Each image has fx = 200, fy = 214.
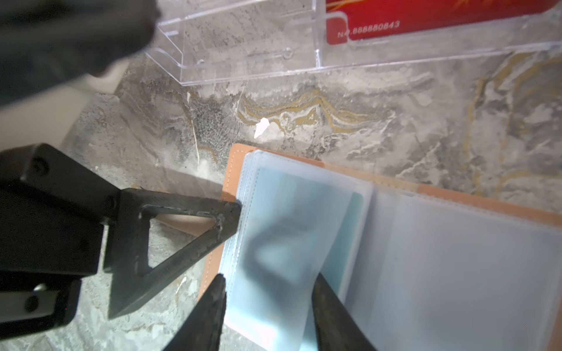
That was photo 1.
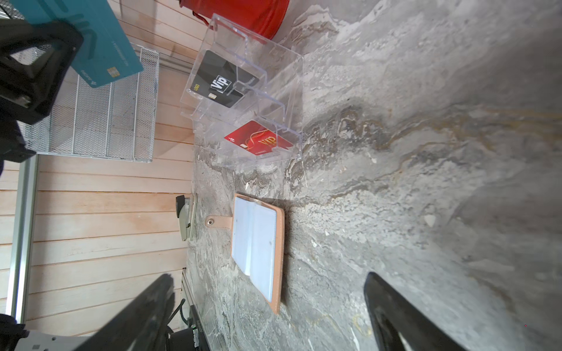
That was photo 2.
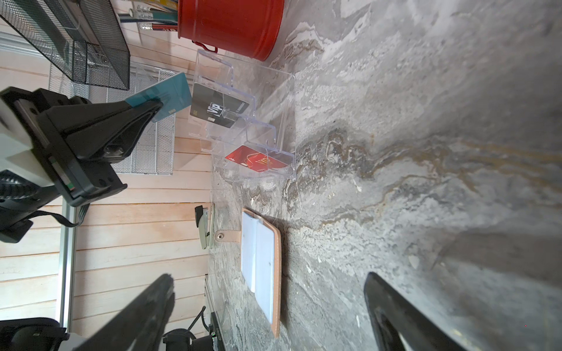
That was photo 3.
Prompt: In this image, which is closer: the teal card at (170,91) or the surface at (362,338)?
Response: The surface at (362,338).

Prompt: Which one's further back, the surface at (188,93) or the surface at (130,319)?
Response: The surface at (188,93).

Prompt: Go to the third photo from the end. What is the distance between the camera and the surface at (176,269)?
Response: About 4.1 inches.

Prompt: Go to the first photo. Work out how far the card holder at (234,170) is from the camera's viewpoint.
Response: About 4.9 inches.

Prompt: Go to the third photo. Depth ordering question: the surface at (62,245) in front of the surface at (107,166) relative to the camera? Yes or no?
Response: No.

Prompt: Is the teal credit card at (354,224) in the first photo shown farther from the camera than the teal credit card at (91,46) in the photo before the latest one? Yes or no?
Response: No.

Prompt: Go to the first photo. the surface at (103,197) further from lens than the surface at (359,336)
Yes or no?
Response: Yes.

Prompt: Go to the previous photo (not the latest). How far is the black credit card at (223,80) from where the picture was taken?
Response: About 8.2 inches.

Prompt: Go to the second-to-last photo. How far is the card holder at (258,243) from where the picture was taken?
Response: About 9.7 inches.

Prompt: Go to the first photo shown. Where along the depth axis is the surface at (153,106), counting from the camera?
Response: About 6.0 inches.

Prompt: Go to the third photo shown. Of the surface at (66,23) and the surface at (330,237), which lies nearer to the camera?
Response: The surface at (330,237).

